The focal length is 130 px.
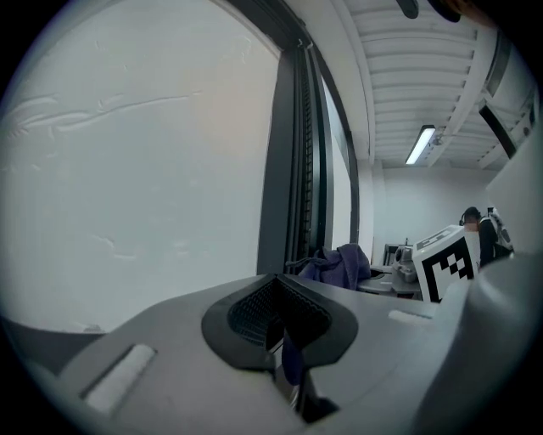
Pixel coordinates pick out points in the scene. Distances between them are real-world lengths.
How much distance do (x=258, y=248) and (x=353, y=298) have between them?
0.161 meters

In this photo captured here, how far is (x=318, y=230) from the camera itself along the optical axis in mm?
188

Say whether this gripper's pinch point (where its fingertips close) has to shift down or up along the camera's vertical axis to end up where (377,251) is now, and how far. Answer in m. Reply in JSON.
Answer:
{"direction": "down", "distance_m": 0.744}

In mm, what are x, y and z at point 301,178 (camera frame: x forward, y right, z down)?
(186, 41, -53)

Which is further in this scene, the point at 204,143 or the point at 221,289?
the point at 204,143

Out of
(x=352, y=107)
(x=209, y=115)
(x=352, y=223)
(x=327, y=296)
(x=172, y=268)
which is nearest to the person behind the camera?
(x=327, y=296)

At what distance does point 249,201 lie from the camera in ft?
0.640

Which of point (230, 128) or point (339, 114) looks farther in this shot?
point (339, 114)

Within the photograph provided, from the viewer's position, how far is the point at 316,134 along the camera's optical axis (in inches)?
8.04

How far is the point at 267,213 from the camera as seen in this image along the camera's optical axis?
20.4 cm

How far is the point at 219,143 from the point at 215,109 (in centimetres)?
5.3

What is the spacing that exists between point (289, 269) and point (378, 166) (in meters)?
3.602

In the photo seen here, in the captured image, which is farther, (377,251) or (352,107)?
(377,251)

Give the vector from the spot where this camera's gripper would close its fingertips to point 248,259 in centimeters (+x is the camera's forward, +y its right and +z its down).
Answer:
(8.1, -4.8, 1.7)

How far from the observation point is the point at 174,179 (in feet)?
0.362

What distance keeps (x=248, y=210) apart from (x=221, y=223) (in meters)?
0.049

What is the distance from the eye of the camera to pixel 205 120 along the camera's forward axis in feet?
0.428

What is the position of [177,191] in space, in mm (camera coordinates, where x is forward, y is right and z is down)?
(114, -100, -24)

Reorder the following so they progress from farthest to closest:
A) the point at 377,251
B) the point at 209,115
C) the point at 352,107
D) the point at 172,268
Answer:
1. the point at 377,251
2. the point at 352,107
3. the point at 209,115
4. the point at 172,268

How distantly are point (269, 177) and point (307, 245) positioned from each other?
0.125 metres

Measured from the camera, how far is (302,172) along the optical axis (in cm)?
18.7

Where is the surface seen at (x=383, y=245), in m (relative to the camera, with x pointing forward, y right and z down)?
(2.319, 2.469, 0.713)

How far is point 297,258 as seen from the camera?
0.568ft

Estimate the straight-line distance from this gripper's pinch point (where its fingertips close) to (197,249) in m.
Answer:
0.099

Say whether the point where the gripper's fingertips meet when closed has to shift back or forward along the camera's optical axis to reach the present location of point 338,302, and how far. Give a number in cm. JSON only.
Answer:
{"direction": "back", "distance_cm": 4.8}

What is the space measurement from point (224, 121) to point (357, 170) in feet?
9.282

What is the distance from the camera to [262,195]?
0.214m
